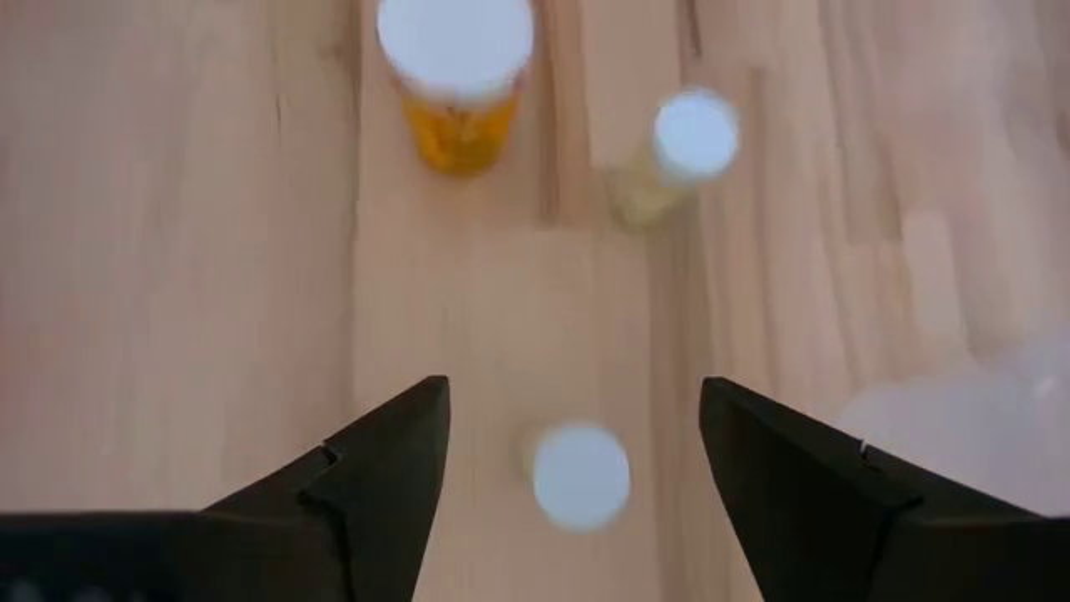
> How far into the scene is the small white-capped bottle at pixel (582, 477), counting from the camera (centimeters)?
Around 14.2 cm
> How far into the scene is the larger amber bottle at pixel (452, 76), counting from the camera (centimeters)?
Around 15.2 cm
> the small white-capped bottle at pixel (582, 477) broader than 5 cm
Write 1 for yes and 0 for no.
0
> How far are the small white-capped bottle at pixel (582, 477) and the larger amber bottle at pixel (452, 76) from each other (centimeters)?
Around 11.5 cm
